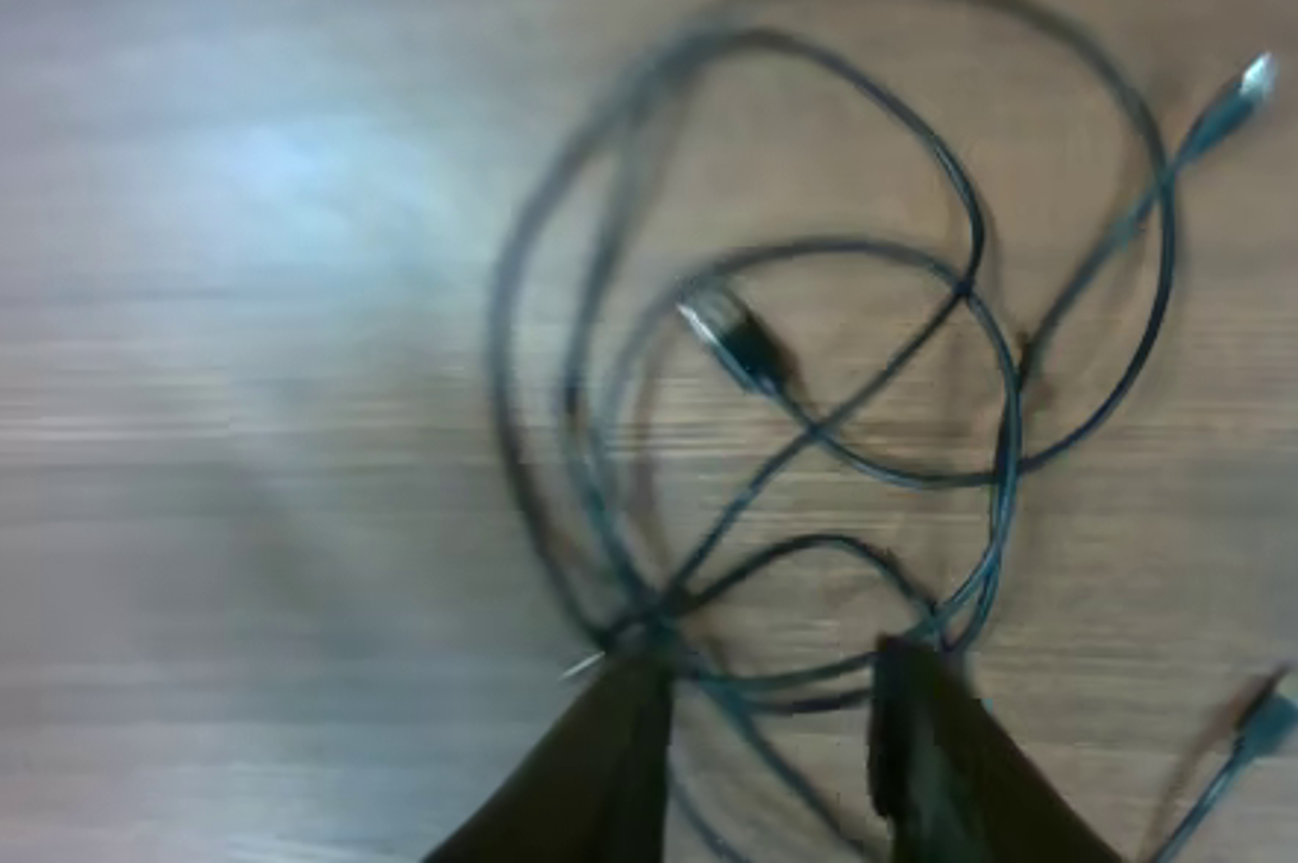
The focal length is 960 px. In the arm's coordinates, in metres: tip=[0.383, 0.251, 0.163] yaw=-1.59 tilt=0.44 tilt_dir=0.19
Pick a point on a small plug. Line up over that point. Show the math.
Small plug: at (718, 315)
Going straight down, the gripper lands at: (848, 457)
Offset right in the image ≈ -0.038 m
Offset up in the image ≈ 0.040 m
Image right, in the arm's axes = (cos(yaw), sin(yaw)) = (cos(-1.59), sin(-1.59)) = (-0.019, -1.000)
Image up, in the arm's axes = (-sin(yaw), cos(yaw)) = (1.000, -0.019)
Move = offset right × image right + offset up × image up = -0.038 × (-0.019, -1.000) + 0.040 × (1.000, -0.019) = (0.041, 0.037) m
Goal = tip + move = (0.383, 0.251) + (0.041, 0.037) = (0.424, 0.288) m
Distance to move = √(0.041² + 0.037²) = 0.055 m
Lined up before moving (within 0.02 m)? 0.055 ≥ 0.02, so no
